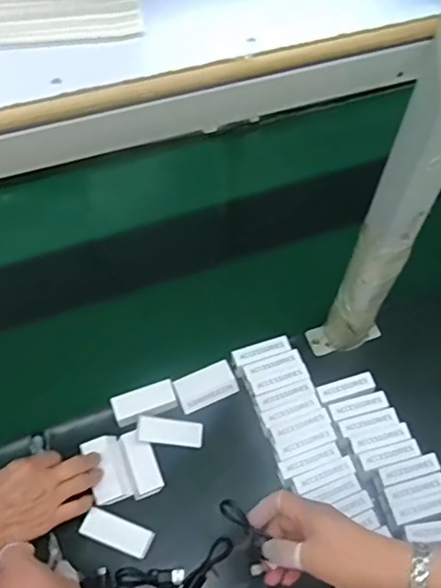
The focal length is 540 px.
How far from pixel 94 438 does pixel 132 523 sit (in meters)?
0.109

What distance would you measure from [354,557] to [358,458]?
8.38 inches

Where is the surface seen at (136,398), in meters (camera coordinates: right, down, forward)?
(-0.102, 0.130, 0.669)

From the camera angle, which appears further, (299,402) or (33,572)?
(299,402)

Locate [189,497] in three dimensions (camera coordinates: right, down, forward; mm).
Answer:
(-36, 241, 631)

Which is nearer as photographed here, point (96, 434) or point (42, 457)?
point (42, 457)

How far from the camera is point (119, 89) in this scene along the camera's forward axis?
0.330 m

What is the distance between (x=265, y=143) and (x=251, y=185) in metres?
0.089

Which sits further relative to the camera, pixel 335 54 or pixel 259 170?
pixel 259 170

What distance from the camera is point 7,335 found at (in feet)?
3.043

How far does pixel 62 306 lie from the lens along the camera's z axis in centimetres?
95.3

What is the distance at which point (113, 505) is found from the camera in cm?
62.1

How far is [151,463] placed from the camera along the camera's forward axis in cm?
63.3

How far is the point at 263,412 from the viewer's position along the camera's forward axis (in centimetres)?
65.3

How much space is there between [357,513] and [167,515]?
0.219 meters

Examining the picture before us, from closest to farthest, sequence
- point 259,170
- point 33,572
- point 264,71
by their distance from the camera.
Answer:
point 264,71, point 33,572, point 259,170

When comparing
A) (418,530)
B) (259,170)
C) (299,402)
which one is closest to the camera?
(418,530)

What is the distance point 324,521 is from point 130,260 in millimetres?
642

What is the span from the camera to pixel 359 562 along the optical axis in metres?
0.419

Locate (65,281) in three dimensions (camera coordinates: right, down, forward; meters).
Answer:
(-0.265, -0.020, 0.951)

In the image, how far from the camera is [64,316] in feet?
3.131

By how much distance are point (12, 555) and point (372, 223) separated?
18.00 inches

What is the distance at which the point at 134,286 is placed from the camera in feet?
3.242
